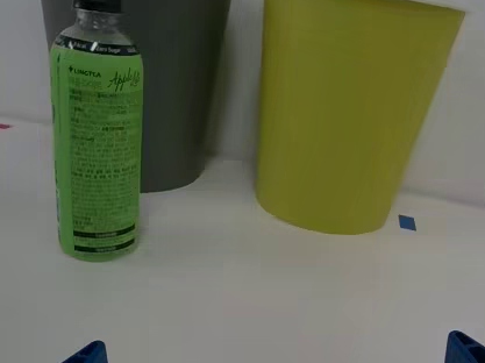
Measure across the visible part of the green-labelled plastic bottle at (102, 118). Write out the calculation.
Physical size ~ 5.9 cm
Opposite edges: (54, 118), (141, 118)
Apparent size = 141 - 54 = 87 px
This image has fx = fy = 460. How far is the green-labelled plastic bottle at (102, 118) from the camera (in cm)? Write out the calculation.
Depth = focal length * physical size / apparent size = 460 * 5.9 / 87 = 31.2 cm
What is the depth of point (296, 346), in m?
0.314
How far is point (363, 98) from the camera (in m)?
0.409
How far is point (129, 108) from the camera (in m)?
0.323
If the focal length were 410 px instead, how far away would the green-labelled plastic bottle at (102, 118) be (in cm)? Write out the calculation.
Depth = focal length * physical size / apparent size = 410 * 5.9 / 87 = 27.8 cm
